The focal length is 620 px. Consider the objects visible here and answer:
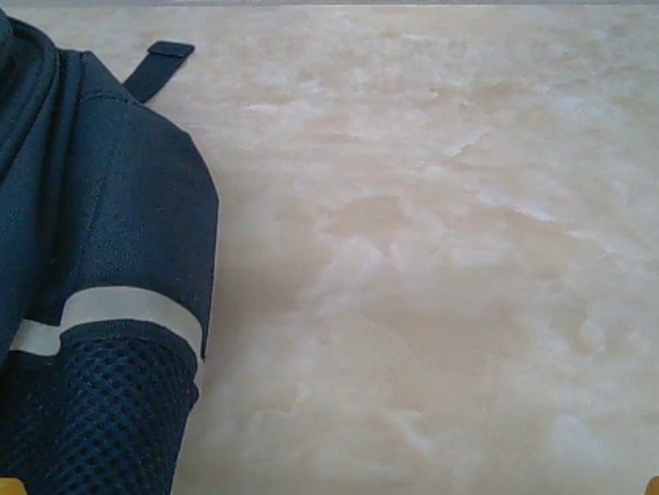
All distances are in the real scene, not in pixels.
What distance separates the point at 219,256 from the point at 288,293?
0.118ft

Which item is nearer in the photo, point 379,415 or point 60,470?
point 60,470

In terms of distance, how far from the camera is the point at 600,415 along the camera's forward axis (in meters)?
0.193

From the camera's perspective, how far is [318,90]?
345mm

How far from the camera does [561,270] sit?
0.788 feet

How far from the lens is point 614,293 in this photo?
231mm

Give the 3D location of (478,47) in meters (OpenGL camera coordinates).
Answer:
(0.089, 0.120, -0.374)

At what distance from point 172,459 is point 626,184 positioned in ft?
0.751

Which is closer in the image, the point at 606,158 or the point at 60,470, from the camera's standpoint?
the point at 60,470

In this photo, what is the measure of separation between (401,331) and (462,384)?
3.0cm

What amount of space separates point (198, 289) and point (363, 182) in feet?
0.401

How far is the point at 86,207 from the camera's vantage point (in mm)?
184

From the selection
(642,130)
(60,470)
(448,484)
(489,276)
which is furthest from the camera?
(642,130)

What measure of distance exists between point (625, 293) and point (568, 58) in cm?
18.5

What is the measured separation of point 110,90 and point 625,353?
20.5 cm

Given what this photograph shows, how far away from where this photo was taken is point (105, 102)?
0.717ft

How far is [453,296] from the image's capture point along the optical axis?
23.2cm

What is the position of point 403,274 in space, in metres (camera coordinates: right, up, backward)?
(0.029, -0.011, -0.241)

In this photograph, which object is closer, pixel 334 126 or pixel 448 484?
pixel 448 484

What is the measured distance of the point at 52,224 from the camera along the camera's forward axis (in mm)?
182

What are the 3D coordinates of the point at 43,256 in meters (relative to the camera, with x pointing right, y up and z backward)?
(-0.081, -0.003, -0.175)

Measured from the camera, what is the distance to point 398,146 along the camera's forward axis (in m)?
0.304

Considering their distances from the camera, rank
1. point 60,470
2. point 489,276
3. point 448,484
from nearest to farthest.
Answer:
point 60,470, point 448,484, point 489,276
